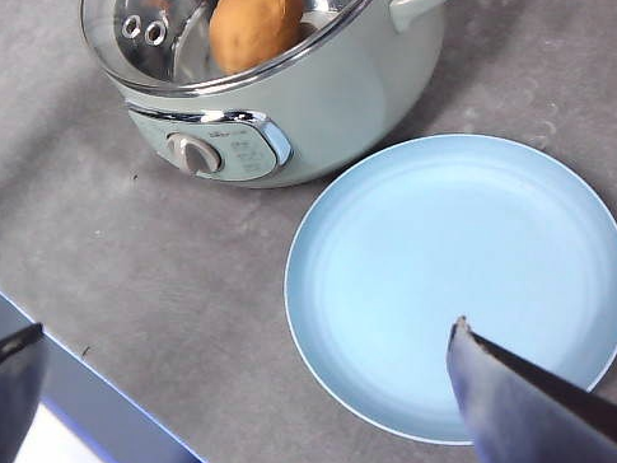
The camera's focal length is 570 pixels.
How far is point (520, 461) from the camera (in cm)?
10.4
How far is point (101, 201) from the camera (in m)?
0.524
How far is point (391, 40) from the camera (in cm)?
35.0
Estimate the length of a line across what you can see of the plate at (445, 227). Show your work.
Physical size ≈ 19.9 cm
Edges: (301, 353), (609, 213)
Size in pixels = √((609 − 301)² + (353 − 213)²) = 338 px
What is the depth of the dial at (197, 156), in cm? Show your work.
Physical size ≈ 3.9 cm
Edges: (168, 147), (221, 164)
Size in pixels = √((221 − 168)² + (164 − 147)²) = 56 px
Distance from the camera = focal length × physical size ÷ size in pixels = 570 × 3.9 ÷ 56 = 39.7 cm
